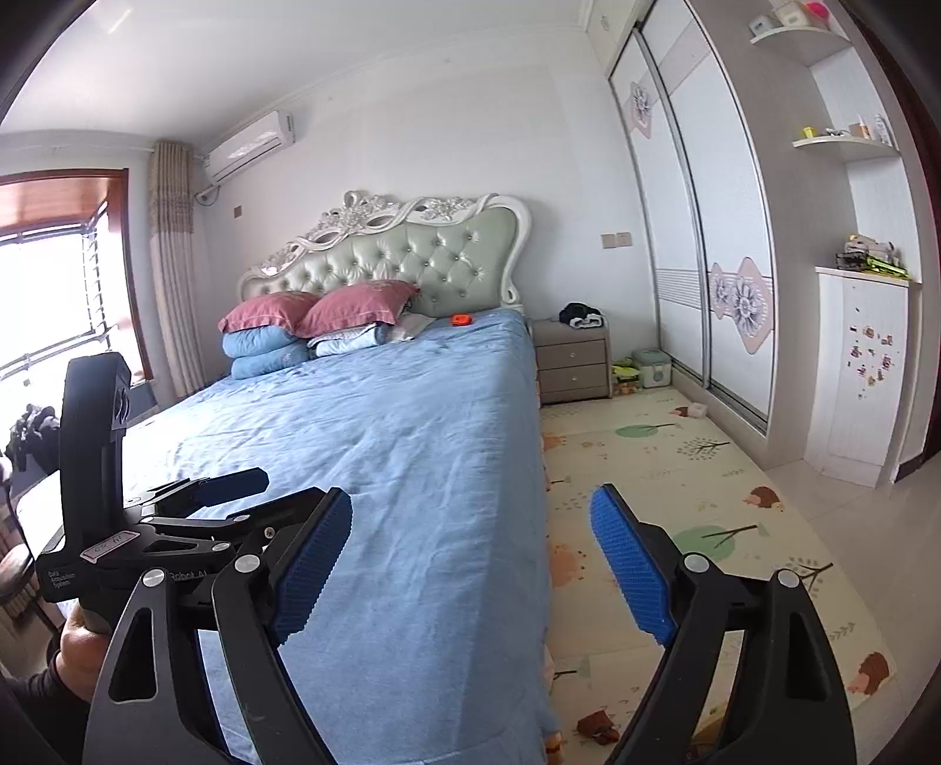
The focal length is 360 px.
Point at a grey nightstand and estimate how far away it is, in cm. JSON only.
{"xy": [573, 359], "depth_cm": 187.2}
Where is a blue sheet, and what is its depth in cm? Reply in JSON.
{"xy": [416, 659], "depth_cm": 20.5}
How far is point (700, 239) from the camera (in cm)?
130.2
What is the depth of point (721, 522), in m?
0.84
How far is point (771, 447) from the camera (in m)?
0.97
